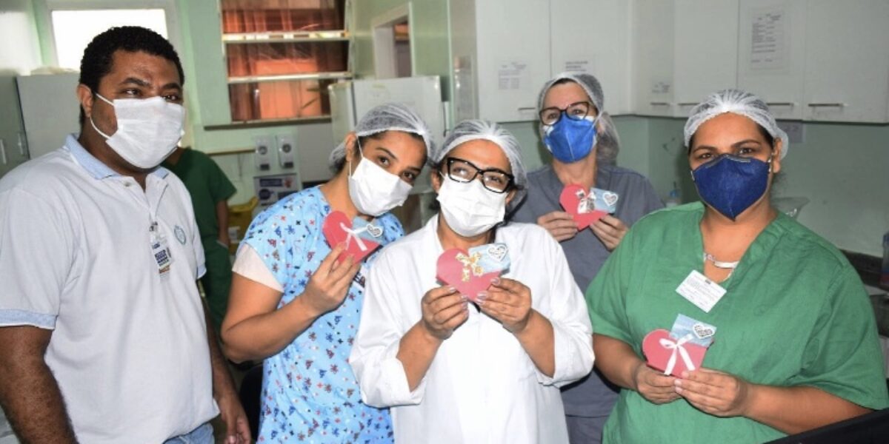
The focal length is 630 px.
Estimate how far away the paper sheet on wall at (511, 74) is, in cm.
366.6
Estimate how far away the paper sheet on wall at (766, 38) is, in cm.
284.0
